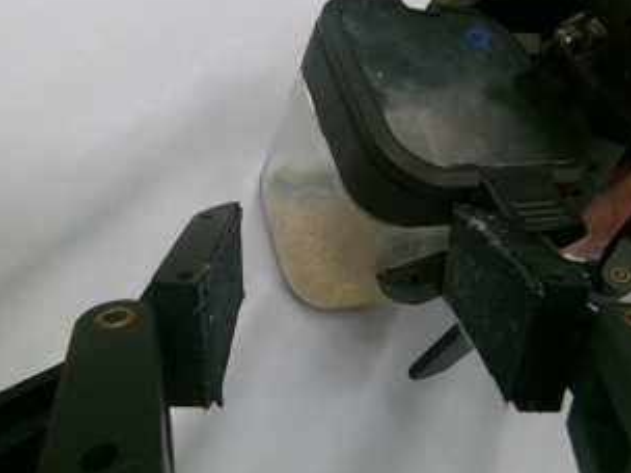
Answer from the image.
foreground pick, the point at <233, 38> vs the point at <44, 227>: The point at <44, 227>
d(the point at <513, 335>, the point at <389, 451>): 4.2 in
distance from camera to the point at <513, 335>: 3.0 in
direct distance the point at <453, 34>–the point at <291, 262>: 3.9 in
viewer distance to the point at <389, 451>: 6.4 in
distance from camera to the point at <233, 349>: 6.3 in
the point at <453, 34> camera range: 6.0 in
